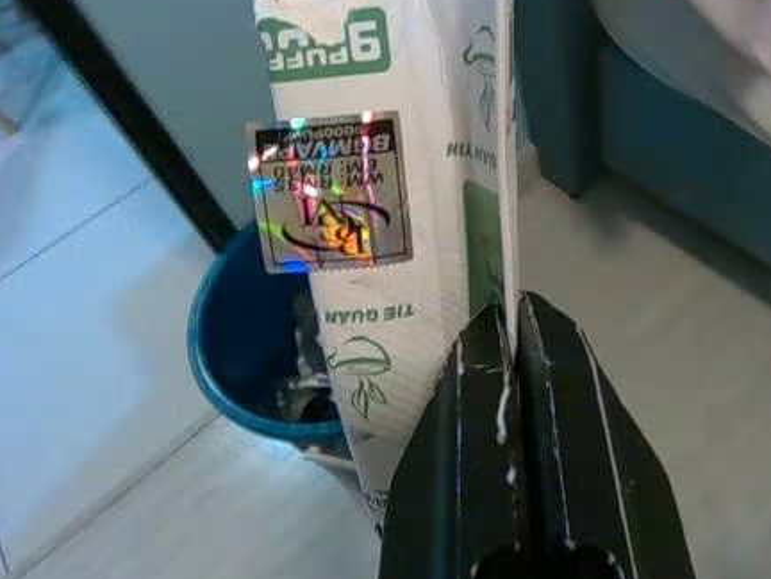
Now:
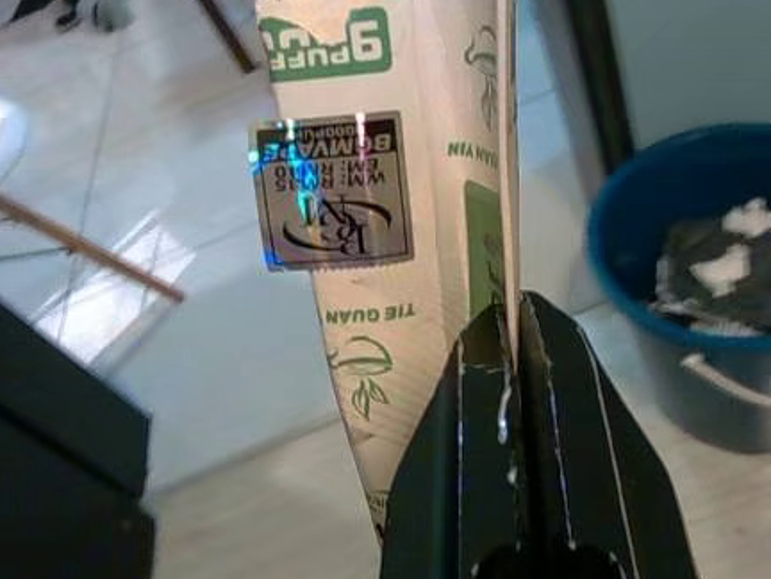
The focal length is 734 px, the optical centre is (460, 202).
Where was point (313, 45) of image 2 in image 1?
moved
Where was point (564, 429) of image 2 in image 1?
on the gripper
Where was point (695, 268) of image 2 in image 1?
hidden
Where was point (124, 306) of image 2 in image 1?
out of view
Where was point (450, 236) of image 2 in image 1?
moved
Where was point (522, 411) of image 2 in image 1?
on the gripper
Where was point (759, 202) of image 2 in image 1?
hidden
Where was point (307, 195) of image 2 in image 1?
moved
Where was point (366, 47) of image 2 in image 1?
moved
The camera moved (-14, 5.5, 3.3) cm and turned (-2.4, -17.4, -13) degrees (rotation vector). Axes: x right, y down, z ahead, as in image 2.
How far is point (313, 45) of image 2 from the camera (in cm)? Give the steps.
Same point in image 1: it moved, so can't triangulate
Depth: about 12.3 cm
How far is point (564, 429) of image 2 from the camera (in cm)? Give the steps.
Same point in image 1: it moves with the camera, so can't triangulate
Depth: about 7.7 cm
